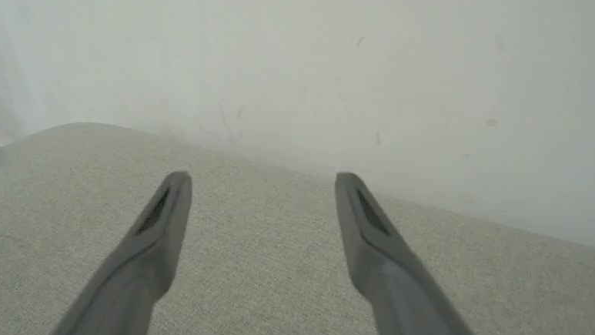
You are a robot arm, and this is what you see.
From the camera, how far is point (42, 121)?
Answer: 0.955 metres.
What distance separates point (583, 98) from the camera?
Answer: 0.366 metres.
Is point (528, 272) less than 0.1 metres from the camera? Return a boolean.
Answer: False
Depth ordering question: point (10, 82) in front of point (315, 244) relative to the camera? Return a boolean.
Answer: False
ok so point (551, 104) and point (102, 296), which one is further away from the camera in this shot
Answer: Point (551, 104).
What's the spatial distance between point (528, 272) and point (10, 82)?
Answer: 1.192 metres.
